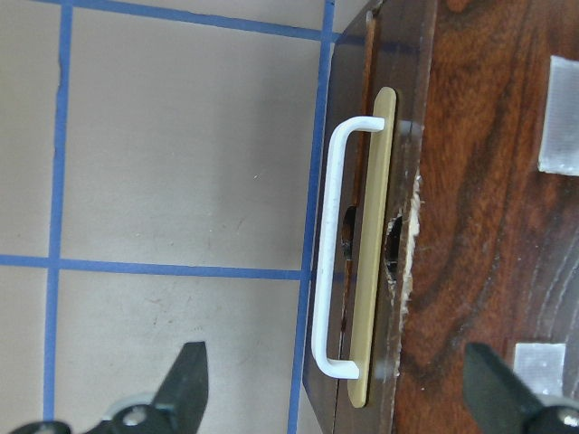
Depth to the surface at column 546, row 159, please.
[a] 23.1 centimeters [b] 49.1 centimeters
a
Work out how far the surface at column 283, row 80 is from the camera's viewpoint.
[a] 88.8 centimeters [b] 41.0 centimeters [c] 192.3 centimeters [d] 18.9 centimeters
b
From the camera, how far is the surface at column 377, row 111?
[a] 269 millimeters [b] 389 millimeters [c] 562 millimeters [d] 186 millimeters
a
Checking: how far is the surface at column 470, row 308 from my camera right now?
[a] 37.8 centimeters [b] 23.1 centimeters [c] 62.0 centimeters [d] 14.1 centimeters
b
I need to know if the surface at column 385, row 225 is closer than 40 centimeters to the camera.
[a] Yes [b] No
a
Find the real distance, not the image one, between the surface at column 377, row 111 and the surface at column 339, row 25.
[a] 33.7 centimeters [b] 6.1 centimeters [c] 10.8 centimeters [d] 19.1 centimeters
d
